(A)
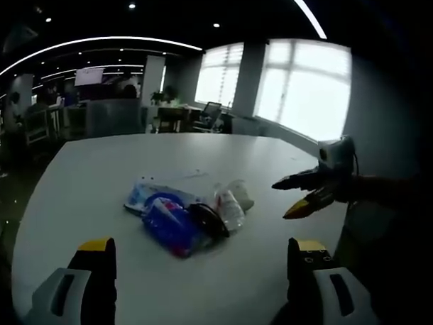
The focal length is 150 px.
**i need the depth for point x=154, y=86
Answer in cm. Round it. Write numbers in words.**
Four hundred forty-five centimetres.

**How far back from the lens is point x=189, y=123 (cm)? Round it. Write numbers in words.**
Two hundred ninety-two centimetres.

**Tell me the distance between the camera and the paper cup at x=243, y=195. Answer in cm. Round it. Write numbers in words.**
Forty-two centimetres.

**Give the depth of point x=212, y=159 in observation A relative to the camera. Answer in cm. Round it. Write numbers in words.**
Sixty-seven centimetres.

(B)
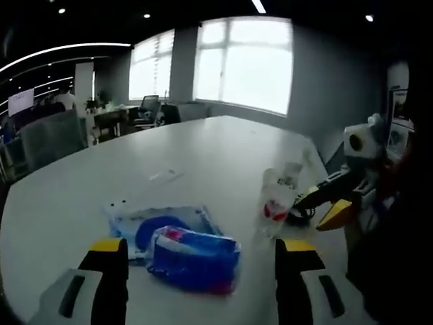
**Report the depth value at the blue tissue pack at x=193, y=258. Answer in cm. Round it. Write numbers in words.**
Nineteen centimetres.

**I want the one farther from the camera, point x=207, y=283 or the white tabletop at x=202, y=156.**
The white tabletop at x=202, y=156.

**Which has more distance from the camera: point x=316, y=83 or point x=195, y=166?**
Point x=316, y=83.

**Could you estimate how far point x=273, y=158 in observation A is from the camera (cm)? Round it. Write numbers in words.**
Eighty-two centimetres.

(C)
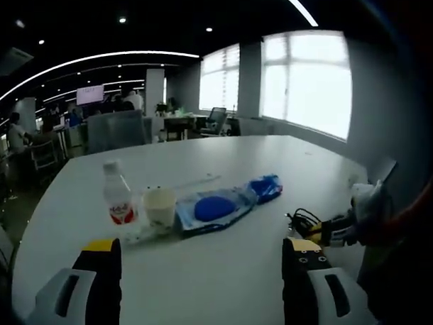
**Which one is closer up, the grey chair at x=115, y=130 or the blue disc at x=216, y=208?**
The blue disc.

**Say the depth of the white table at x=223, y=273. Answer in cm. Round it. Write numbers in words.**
Twenty-one centimetres.

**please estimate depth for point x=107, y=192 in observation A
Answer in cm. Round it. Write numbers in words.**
Thirty-seven centimetres.

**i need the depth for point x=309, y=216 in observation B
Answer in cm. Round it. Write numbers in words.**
Thirty-three centimetres.

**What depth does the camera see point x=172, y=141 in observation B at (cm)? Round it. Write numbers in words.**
Seventy-two centimetres.

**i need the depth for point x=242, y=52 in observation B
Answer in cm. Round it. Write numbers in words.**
One hundred eighty-two centimetres.

